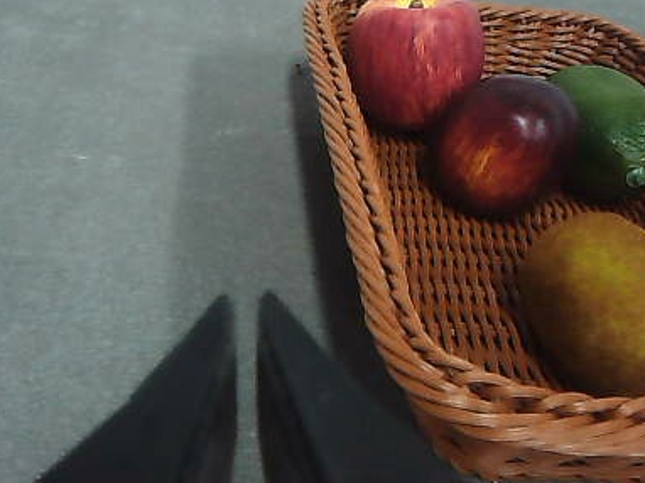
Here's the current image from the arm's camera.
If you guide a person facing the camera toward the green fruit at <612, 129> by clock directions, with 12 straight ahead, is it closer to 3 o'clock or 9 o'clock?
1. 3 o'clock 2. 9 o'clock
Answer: 2. 9 o'clock
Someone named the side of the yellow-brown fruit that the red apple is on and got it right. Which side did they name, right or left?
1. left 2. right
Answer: 1. left
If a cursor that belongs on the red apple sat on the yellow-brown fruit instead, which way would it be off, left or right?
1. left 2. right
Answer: 2. right
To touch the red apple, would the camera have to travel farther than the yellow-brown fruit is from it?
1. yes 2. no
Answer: 1. yes
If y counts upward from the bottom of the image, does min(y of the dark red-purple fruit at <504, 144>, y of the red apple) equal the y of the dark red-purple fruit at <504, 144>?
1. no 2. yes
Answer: 2. yes
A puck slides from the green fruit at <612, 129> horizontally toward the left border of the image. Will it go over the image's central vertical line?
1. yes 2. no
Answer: 1. yes
